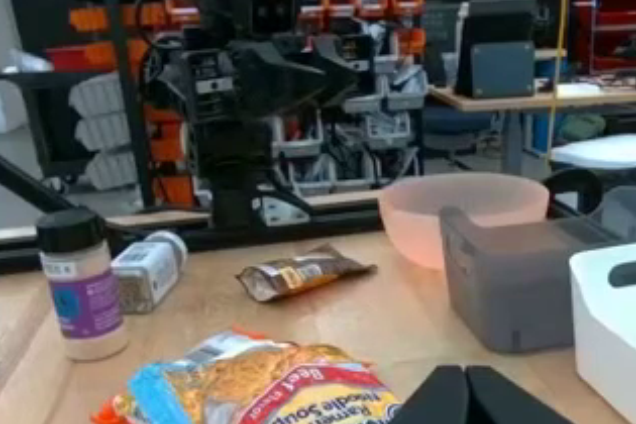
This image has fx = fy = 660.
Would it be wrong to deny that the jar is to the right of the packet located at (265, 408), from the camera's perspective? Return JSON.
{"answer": "no"}
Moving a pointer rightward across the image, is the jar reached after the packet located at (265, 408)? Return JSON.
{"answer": "no"}
